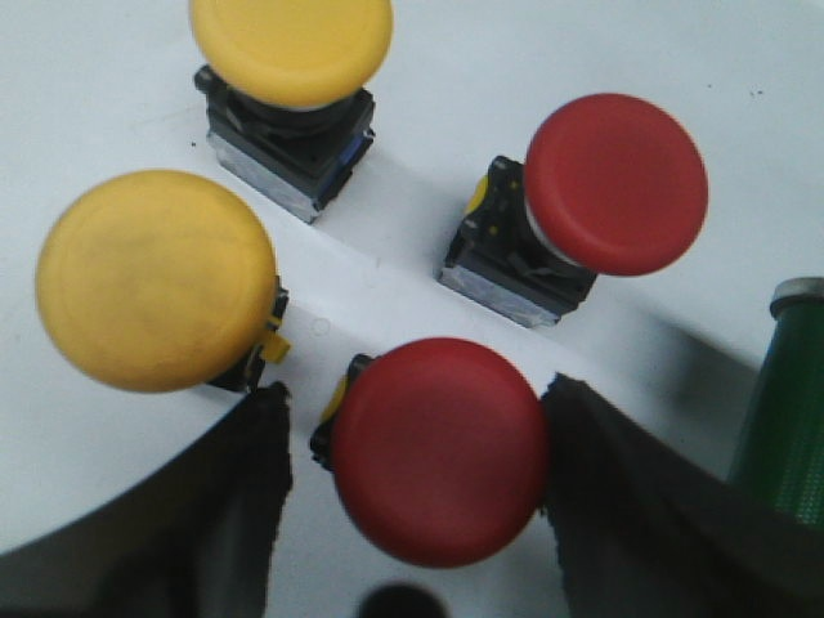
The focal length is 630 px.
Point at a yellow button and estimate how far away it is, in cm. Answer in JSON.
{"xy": [156, 269], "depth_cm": 10.7}
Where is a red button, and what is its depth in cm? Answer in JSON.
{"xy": [613, 170], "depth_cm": 12.6}
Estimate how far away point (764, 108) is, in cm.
22.9
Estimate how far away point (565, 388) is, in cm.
11.4
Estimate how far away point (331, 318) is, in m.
0.186
